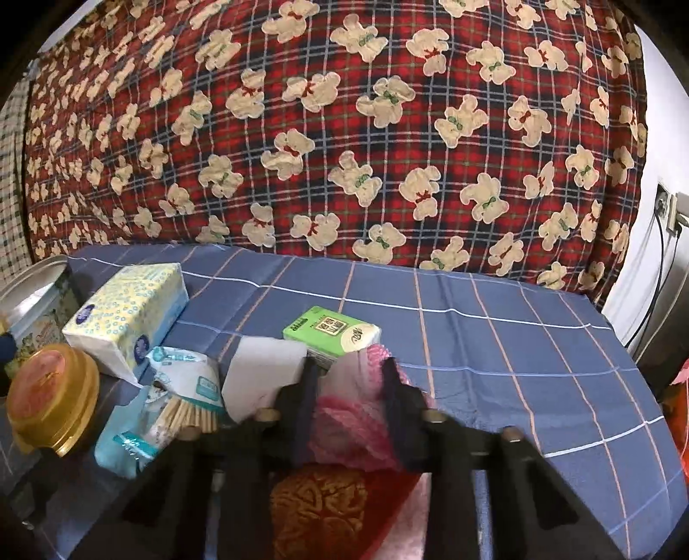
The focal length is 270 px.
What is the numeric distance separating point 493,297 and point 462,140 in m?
0.22

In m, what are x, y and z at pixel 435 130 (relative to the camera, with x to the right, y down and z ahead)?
(0.116, -0.220, 0.286)

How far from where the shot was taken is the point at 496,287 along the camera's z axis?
352 millimetres

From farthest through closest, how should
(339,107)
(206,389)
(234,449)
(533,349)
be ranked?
(339,107) > (533,349) > (206,389) > (234,449)

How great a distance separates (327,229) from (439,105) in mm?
244

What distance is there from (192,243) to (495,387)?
1.619 feet

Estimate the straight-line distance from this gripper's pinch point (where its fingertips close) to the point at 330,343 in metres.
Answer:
0.07

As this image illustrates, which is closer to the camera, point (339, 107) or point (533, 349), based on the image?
point (533, 349)

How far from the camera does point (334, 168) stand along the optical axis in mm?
328

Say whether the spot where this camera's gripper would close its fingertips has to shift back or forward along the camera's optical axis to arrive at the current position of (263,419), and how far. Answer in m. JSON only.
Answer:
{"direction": "back", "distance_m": 0.055}

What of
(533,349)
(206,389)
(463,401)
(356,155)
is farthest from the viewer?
(356,155)

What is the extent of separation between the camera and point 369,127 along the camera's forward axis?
0.956 ft

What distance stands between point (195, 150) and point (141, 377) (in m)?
0.32

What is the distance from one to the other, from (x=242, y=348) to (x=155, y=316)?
0.350 feet

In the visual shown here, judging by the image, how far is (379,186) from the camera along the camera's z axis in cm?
34.0

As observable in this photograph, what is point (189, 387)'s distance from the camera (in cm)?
14.2

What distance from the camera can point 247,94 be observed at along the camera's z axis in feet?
0.85

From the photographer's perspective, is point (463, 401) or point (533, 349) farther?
point (533, 349)

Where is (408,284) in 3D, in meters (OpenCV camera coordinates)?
(0.080, -0.016, 0.345)

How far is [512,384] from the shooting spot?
0.20 metres

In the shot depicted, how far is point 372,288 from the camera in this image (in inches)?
13.08

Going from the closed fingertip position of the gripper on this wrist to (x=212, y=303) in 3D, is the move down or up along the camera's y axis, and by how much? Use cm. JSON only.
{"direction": "up", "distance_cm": 2.9}

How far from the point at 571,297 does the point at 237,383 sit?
1.658 ft

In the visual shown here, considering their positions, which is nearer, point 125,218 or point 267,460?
point 267,460

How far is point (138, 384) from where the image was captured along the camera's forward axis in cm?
16.6

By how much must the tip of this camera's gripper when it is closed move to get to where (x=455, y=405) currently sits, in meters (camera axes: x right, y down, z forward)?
(0.084, 0.049, 0.056)

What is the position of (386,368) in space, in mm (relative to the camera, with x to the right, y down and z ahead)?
(17, 31, 112)
